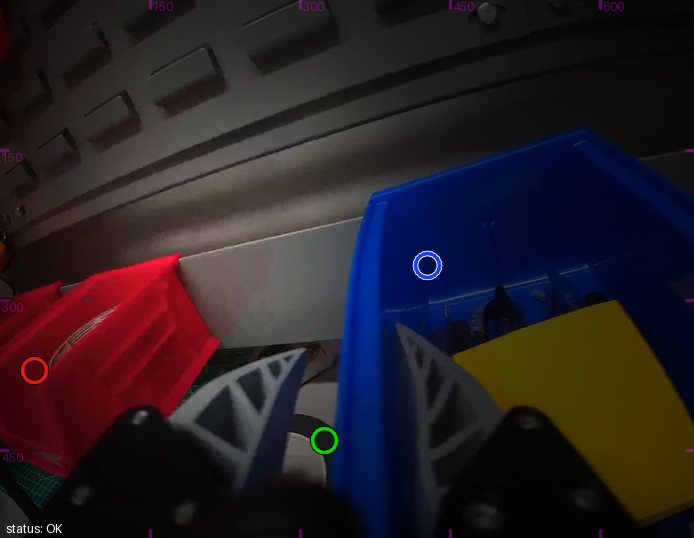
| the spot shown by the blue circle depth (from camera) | 19.4 cm. |
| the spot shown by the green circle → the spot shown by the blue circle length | 13.8 cm. |
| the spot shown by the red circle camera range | 19.9 cm. |
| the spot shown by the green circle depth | 23.1 cm. |
